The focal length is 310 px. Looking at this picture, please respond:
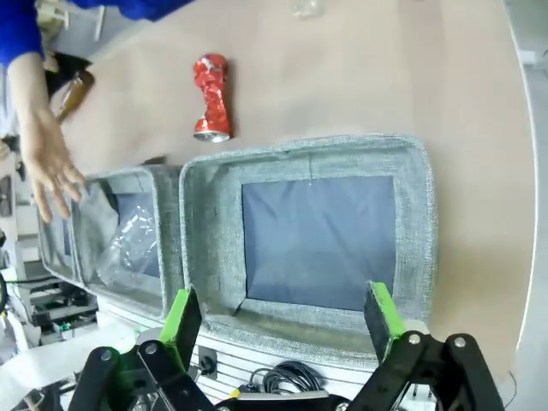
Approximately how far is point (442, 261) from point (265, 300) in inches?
9.34

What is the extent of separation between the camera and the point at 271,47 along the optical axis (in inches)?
15.76

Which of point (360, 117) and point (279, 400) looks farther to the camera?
point (360, 117)

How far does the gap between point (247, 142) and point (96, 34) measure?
9.985 feet

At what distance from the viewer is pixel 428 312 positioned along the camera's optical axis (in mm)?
246

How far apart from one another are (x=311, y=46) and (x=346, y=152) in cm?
16.0

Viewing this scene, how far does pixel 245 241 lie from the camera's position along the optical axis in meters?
0.43

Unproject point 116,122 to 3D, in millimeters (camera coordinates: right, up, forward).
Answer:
(-339, 193, 590)

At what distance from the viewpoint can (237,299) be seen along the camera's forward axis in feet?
1.40

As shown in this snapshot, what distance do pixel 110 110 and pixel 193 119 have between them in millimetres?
276

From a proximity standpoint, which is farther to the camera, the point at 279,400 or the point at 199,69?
the point at 199,69

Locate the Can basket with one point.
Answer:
(419, 223)

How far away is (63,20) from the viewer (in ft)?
9.19

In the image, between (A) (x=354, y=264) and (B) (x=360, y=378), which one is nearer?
(A) (x=354, y=264)

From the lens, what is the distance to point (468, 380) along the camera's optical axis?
0.07 m

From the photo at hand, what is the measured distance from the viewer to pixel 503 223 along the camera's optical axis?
0.27 meters

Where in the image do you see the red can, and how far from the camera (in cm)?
(211,106), 40.4 cm

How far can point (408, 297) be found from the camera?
1.043ft

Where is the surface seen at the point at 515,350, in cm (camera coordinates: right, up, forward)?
(28.9, -16.7, 26.2)
